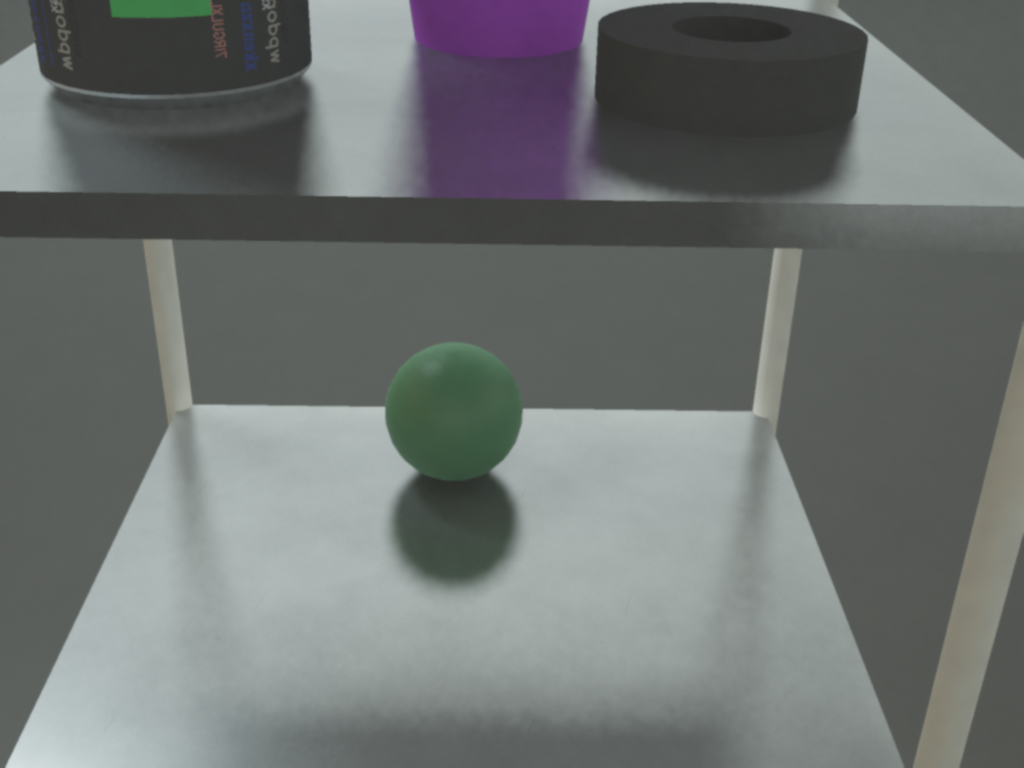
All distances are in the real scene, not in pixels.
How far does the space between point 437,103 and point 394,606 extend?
18.8cm

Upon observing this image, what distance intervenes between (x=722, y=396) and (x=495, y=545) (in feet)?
1.791

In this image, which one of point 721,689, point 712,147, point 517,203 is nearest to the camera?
point 517,203

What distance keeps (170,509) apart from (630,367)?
0.591 meters

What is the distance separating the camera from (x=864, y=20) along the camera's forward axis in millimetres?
2286

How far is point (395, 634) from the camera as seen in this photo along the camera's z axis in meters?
0.413

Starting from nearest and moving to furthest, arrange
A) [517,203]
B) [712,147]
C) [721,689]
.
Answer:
[517,203] → [712,147] → [721,689]

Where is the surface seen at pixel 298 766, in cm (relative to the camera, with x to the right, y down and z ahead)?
(-6.4, 11.5, 35.9)

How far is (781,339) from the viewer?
20.84 inches

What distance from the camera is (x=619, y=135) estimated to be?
11.72 inches

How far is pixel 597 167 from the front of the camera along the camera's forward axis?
0.275 m

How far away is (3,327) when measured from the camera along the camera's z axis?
1059 millimetres

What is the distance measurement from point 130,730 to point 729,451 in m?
0.273

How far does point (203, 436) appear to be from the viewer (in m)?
0.525

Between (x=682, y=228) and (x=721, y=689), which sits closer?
(x=682, y=228)

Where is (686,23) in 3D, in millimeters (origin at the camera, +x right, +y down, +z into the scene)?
(48, -100, 332)

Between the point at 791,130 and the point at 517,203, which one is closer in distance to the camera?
the point at 517,203

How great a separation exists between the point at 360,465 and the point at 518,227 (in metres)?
0.265

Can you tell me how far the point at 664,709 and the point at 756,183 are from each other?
0.189 m

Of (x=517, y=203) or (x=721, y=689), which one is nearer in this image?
(x=517, y=203)

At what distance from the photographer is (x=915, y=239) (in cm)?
26.1

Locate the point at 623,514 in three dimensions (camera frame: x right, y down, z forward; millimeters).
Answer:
(45, 52, 479)

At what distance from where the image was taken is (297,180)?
0.865ft
